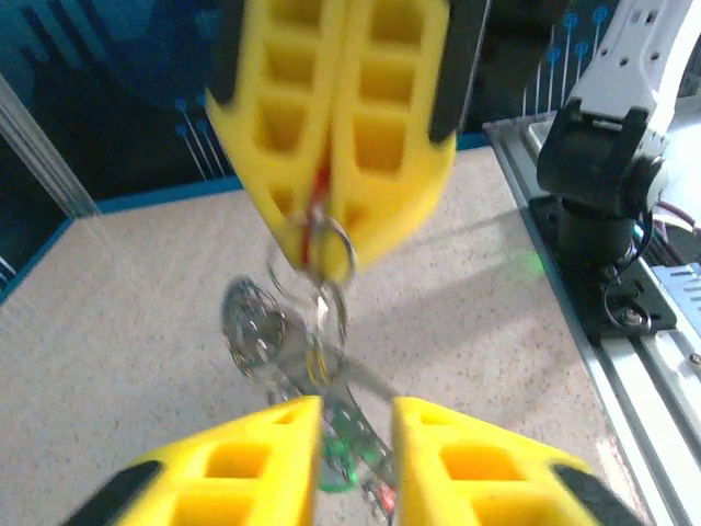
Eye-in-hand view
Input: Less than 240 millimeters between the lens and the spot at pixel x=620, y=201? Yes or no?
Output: no
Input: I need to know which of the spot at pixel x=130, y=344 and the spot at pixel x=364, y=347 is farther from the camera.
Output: the spot at pixel x=130, y=344
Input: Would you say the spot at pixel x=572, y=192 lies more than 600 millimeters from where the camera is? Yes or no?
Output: no
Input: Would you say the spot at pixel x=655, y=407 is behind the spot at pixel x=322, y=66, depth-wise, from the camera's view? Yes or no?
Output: yes
